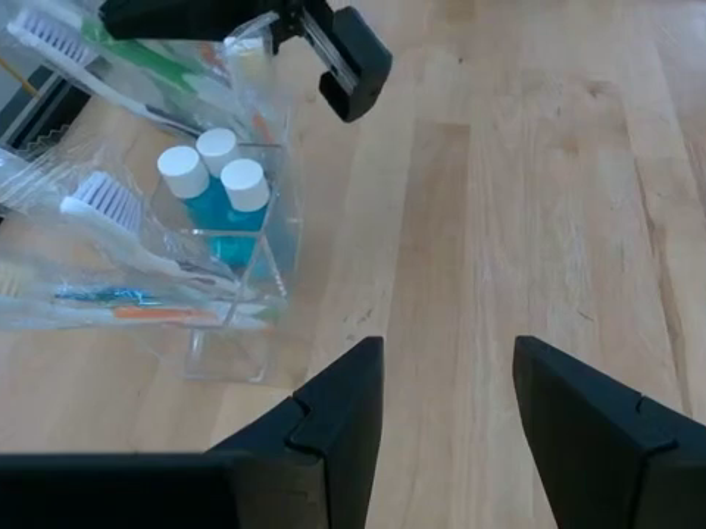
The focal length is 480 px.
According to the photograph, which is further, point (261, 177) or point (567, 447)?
point (261, 177)

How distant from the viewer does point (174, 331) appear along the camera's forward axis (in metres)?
0.323

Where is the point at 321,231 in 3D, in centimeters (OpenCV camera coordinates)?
(-2.3, -2.4, 35.8)

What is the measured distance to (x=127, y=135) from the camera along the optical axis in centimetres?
42.3

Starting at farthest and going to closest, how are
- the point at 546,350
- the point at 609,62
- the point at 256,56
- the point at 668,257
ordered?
1. the point at 609,62
2. the point at 668,257
3. the point at 256,56
4. the point at 546,350

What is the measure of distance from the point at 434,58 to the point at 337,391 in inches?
17.72

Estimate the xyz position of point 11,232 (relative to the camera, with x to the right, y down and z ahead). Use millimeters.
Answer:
(-249, -23, 373)

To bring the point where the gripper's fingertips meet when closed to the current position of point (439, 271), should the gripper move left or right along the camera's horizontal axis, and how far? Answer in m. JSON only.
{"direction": "right", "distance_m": 0.040}

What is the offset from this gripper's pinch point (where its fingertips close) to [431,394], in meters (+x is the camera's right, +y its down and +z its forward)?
(0.027, 0.060, 0.180)

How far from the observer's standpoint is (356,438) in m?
0.076

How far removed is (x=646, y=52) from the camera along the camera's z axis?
1.480 feet

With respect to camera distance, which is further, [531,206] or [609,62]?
[609,62]

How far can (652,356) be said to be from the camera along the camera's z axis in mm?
287

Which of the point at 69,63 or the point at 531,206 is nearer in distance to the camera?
the point at 69,63

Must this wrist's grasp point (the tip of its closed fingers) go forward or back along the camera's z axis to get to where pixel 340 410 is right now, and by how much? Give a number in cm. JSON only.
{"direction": "back", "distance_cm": 3.7}

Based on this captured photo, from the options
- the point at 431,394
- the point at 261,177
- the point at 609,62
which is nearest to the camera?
the point at 261,177

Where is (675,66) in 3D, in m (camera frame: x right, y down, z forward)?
(0.317, -0.195, 0.437)

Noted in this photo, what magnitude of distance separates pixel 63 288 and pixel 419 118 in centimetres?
31.5

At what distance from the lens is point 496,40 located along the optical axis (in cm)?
47.0

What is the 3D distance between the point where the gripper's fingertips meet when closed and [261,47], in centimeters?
16.4

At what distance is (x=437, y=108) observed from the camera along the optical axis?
42.2 cm

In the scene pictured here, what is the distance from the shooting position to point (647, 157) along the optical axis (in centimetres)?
37.7

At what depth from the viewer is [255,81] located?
0.227 metres

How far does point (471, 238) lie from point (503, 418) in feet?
0.430

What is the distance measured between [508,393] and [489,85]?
0.290m

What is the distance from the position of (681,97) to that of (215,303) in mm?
446

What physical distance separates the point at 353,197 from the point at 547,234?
0.150 metres
